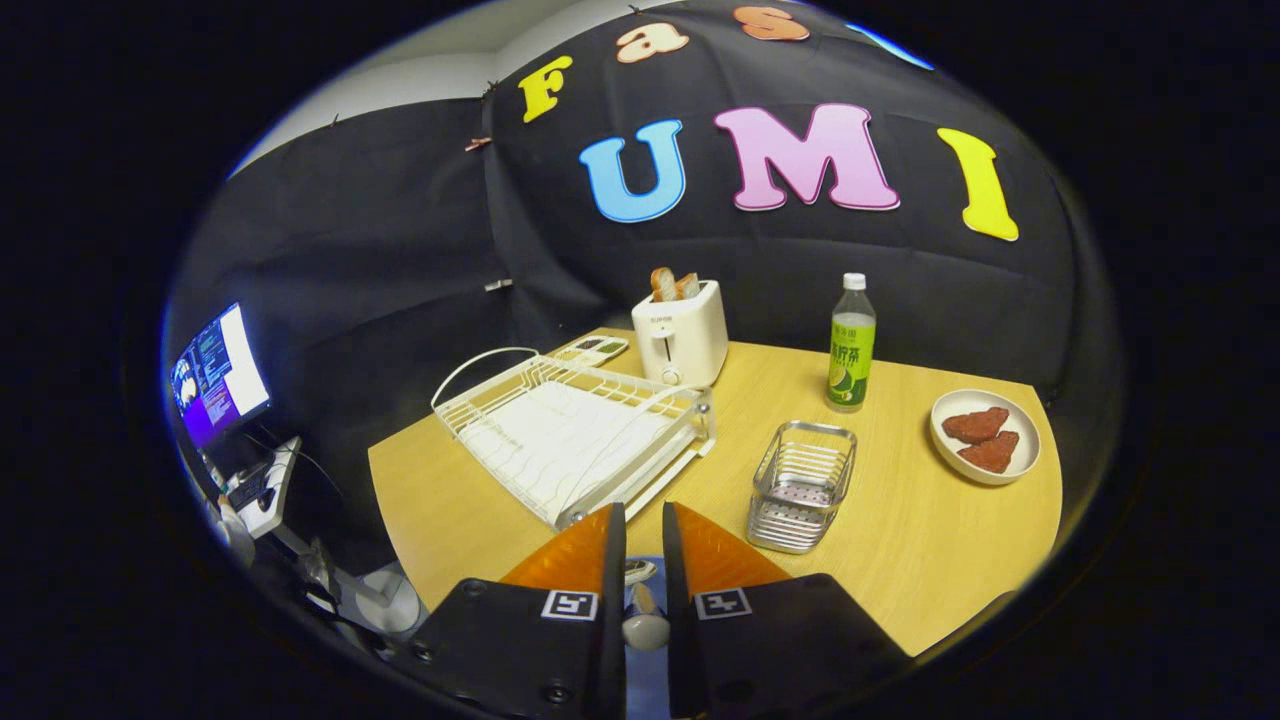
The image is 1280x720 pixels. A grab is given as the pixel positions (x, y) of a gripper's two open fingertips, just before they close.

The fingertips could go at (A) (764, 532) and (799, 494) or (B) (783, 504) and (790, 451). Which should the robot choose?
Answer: A

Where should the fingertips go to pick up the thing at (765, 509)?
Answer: [[801, 434], [864, 478]]

